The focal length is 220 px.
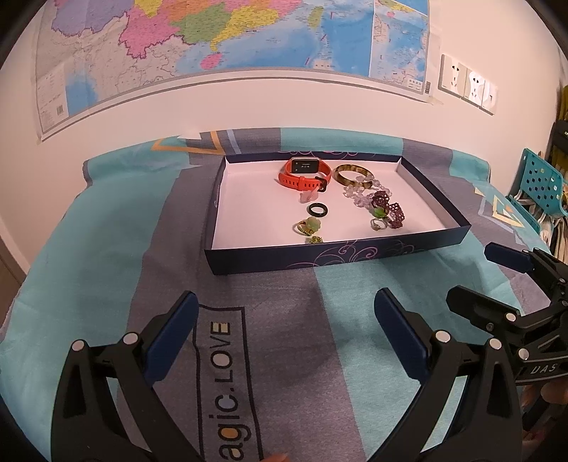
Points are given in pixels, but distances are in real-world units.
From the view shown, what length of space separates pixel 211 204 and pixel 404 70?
42.5cm

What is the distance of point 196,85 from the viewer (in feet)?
0.954

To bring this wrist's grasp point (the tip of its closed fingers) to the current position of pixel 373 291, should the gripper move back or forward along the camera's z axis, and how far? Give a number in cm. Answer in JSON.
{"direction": "forward", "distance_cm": 4.3}

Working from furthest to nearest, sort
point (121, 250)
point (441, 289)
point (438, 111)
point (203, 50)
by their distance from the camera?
point (438, 111), point (203, 50), point (121, 250), point (441, 289)

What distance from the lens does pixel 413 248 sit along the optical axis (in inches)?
7.87

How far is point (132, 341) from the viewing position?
0.058m

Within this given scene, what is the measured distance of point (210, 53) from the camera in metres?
0.257

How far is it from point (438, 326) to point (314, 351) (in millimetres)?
114

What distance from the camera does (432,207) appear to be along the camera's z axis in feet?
0.880

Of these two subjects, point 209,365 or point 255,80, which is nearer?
point 209,365

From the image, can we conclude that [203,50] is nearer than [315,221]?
No

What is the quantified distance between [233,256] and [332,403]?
0.431 ft

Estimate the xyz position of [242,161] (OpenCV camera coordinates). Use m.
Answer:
(-0.064, -0.099, 0.305)

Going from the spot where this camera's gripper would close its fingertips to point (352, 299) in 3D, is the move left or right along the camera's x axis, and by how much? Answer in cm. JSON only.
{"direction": "right", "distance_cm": 5.6}

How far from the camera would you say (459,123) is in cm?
36.2

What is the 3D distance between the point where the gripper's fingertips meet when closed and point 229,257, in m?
0.059

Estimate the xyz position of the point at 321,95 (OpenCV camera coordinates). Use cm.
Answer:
(6.3, -23.7, 33.1)

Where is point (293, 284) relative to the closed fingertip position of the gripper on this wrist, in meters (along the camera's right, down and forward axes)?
(0.007, 0.011, 0.049)

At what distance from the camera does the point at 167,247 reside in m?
0.200

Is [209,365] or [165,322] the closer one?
[165,322]

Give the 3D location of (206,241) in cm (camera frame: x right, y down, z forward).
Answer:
(-6.5, 0.9, 16.9)

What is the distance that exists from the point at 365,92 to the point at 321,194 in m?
0.238

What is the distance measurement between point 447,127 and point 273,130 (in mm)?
411

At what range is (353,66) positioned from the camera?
295mm

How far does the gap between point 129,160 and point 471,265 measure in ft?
1.887

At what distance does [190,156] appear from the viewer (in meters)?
0.357

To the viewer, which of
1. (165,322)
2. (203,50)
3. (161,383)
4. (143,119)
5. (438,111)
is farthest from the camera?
(438,111)
